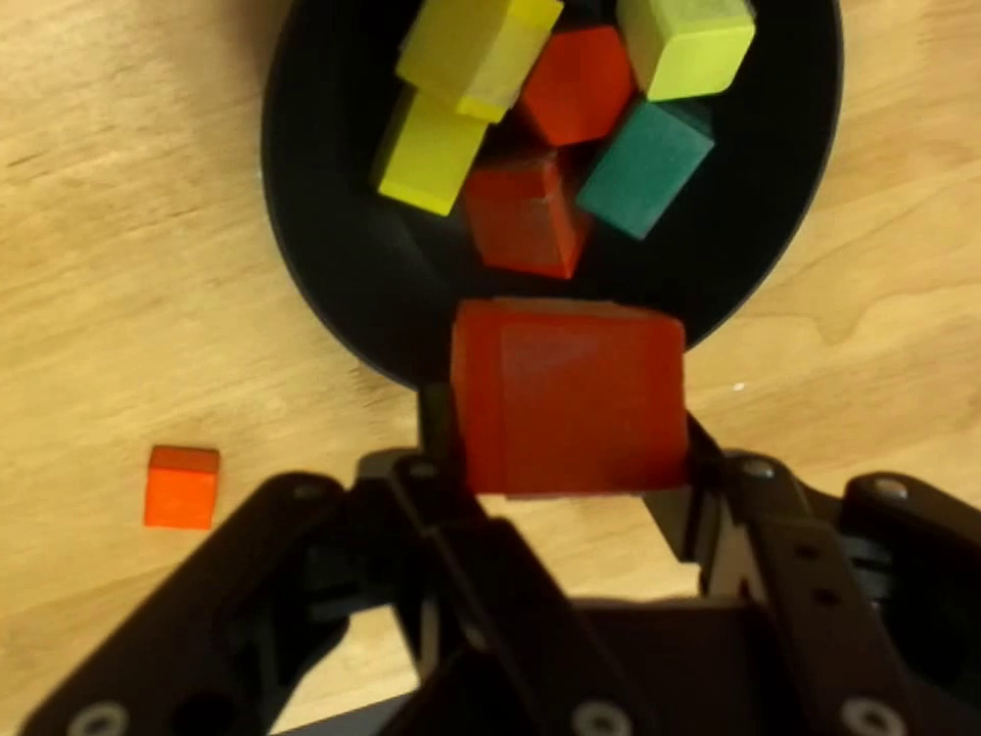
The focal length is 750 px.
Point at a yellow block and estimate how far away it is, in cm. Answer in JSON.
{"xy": [428, 154], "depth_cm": 25.2}
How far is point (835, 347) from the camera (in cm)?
35.2
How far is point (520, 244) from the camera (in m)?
0.272
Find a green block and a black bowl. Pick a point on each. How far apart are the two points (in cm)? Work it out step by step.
Green block: at (646, 168), depth ≈ 24.5 cm
Black bowl: at (335, 257), depth ≈ 24.9 cm
Gap in the image plane ≈ 10.6 cm
Depth gap = 24.9 - 24.5 = 0.4 cm
Distance = sqrt(gap in the image plane^2 + depth gap^2) = sqrt(10.6^2 + 0.4^2) = 10.6 cm
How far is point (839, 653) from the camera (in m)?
0.077
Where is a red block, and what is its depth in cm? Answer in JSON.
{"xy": [581, 398], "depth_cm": 14.0}
